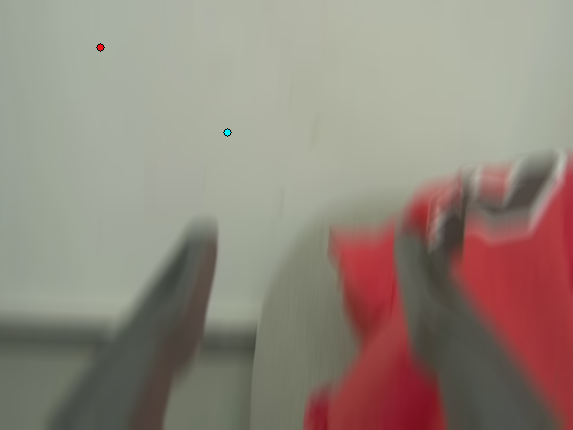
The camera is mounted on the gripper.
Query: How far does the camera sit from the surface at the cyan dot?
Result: 47.9cm
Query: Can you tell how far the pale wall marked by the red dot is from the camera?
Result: 43.7cm
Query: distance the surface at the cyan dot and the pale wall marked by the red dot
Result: 14.1cm
